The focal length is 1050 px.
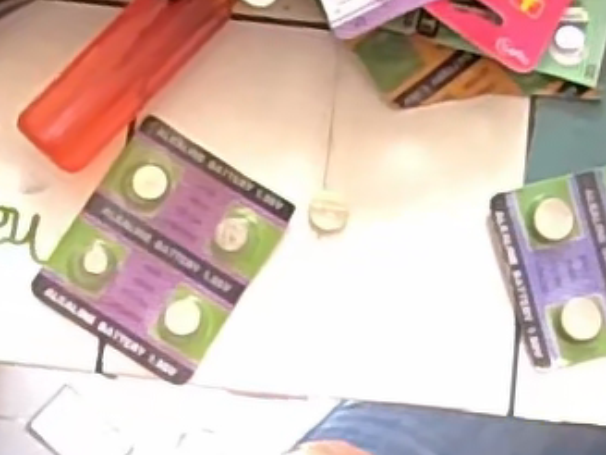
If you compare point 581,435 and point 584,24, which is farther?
point 581,435

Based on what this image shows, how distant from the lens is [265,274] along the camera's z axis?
0.941ft

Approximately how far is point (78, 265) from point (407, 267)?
0.09 m

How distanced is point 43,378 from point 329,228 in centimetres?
75.4

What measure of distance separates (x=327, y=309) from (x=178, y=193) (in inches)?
2.06

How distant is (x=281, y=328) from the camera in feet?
0.94

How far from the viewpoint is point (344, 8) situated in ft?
0.87

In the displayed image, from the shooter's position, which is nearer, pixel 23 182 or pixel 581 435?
pixel 23 182

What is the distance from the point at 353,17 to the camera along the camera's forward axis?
262mm

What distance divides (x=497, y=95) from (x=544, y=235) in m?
0.04

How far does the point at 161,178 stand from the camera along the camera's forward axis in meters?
0.29

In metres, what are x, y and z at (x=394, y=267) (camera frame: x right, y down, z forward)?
(0.025, 0.011, 0.290)

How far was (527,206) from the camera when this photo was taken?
0.940 ft

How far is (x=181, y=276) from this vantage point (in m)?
0.29

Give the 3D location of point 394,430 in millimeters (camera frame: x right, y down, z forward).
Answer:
(42, 93, 481)

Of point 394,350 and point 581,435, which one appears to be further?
point 581,435

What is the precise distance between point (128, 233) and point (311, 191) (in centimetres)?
5.2

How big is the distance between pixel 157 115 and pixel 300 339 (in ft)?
0.24

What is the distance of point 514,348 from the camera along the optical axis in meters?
0.28

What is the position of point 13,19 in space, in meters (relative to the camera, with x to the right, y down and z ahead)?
(-0.081, -0.058, 0.298)

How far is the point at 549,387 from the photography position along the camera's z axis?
0.928 ft
